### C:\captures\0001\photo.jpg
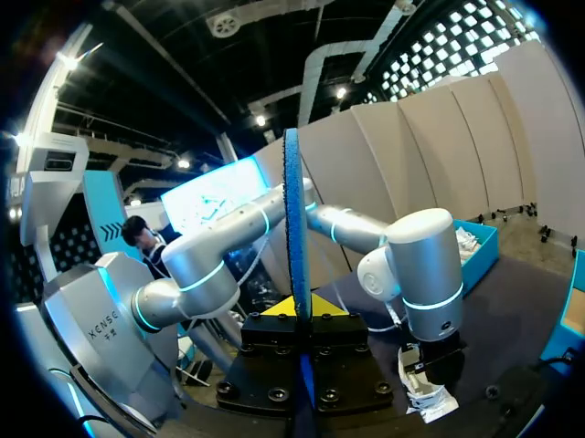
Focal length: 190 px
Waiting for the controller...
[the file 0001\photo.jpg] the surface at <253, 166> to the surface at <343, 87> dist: 5.0 m
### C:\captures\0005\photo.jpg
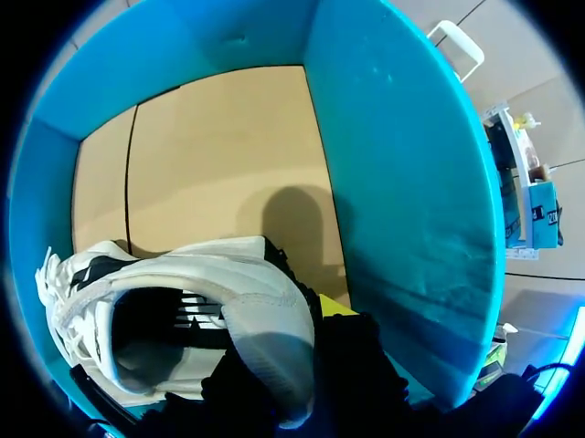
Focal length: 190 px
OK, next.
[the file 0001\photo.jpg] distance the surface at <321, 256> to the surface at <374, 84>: 5.4 m
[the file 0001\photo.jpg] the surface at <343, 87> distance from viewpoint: 4.8 m
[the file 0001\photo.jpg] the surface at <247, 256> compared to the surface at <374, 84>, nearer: the surface at <247, 256>
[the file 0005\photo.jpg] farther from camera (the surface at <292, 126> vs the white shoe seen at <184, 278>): the surface at <292, 126>
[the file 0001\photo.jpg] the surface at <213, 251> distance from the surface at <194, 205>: 1.5 m
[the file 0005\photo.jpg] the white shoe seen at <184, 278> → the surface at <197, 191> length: 0.1 m
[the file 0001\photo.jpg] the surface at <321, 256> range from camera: 2.1 m
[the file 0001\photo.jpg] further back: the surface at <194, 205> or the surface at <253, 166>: the surface at <253, 166>
